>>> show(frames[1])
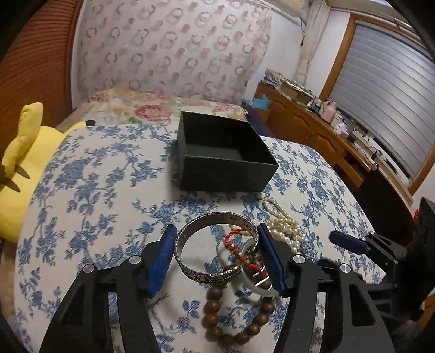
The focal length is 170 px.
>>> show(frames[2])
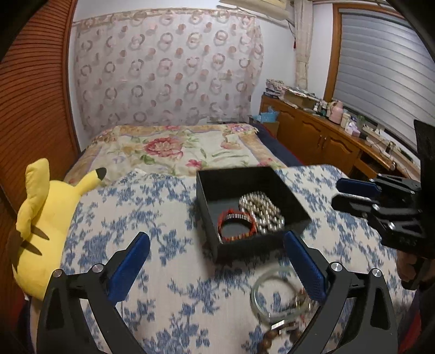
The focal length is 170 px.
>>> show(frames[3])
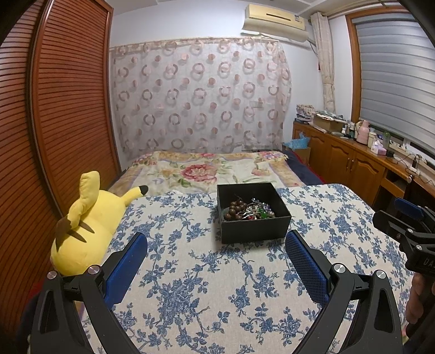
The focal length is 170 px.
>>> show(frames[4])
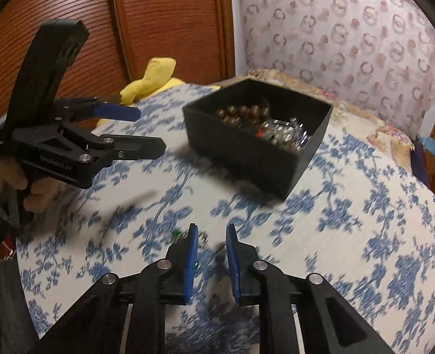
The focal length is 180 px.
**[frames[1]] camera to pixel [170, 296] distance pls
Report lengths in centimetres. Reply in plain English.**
Depth: 12 cm.

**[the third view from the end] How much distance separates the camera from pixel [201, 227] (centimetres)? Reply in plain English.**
It's about 24 cm away.

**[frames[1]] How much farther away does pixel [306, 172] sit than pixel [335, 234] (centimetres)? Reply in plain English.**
by 19 cm

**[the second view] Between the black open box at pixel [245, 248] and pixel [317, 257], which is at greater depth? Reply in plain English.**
The black open box at pixel [245, 248].

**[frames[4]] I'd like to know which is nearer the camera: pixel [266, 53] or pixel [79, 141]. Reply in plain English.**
That would be pixel [79, 141].

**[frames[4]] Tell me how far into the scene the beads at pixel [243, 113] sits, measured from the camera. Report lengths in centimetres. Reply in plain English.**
Its depth is about 20 cm.

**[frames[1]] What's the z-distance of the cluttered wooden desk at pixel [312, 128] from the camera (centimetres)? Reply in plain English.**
Roughly 133 cm from the viewpoint.

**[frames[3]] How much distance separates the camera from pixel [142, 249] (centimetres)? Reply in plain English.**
That's 10 cm.

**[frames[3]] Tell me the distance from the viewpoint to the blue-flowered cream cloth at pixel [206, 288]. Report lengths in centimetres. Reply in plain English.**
22 cm from the camera.

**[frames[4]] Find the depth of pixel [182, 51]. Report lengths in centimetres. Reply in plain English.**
Somewhere near 85 cm.

